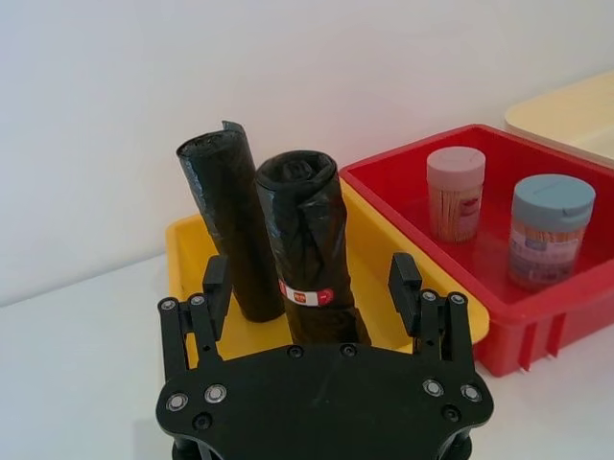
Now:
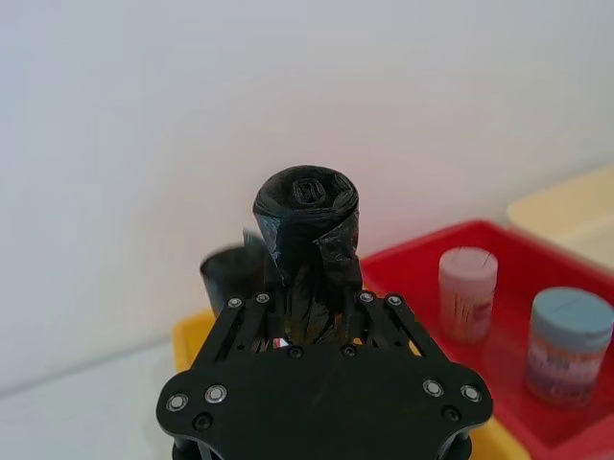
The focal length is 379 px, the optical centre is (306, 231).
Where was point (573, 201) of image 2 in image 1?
[579, 102]
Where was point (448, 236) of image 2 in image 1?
[442, 141]
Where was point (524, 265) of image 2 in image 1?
[518, 165]
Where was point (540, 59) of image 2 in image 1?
out of view
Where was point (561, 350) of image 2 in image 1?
[539, 231]
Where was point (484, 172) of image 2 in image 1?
[484, 74]
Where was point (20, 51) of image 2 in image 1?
out of view
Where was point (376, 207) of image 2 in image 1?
[368, 114]
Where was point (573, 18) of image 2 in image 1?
out of view
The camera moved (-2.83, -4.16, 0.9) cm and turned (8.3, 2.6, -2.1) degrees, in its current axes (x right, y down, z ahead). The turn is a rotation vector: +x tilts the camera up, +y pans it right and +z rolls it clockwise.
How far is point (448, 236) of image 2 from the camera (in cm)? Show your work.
Same point in image 1: (442, 141)
Lens distortion: small
Without the rotation = (442, 141) rotated by (-8.3, -2.6, 2.1) degrees = (422, 203)
Disparity in y = 203 − 236 = -33 px
Pixels from centre = 203 − 231 = -28 px
Depth = (focal length × move down − pixels from centre × move ahead) ÷ disparity = (379 × (-4.16) − (-28) × 0.9) ÷ (-33) = (-1576.64 − (-25.2)) ÷ (-33) = -1551.44 ÷ (-33) = 47.0 cm
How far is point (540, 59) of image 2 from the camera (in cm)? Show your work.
Same point in image 1: out of view, so can't triangulate
Depth by eye ≈ 47.1 cm
